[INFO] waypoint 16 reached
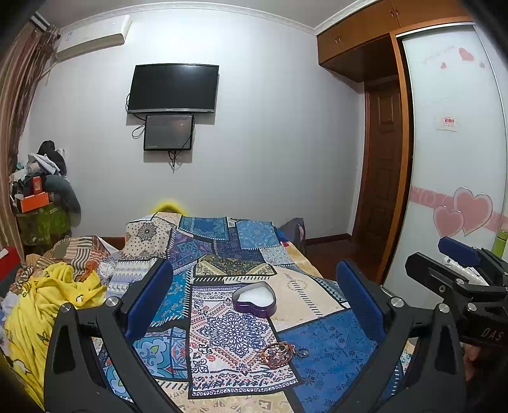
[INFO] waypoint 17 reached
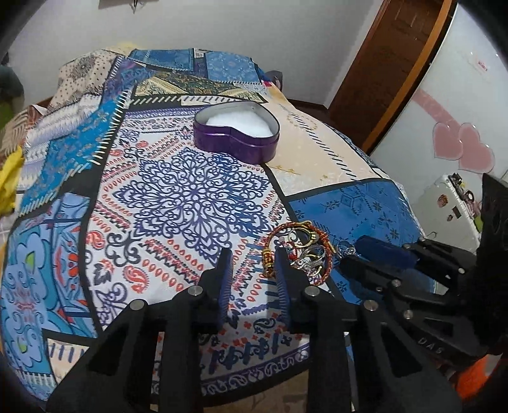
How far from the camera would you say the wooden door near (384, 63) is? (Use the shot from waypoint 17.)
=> 1.16 meters
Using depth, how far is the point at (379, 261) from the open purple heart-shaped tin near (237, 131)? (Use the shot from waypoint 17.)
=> 0.18 meters
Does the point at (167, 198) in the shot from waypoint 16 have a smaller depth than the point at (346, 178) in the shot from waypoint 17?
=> No
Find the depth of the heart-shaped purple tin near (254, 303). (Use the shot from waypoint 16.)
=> 0.40 meters
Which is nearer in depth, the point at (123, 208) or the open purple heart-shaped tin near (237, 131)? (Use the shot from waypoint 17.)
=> The point at (123, 208)
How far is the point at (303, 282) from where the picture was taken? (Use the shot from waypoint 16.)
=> 0.50 meters
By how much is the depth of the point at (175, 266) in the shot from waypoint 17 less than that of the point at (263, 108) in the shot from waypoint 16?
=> 1.49 meters
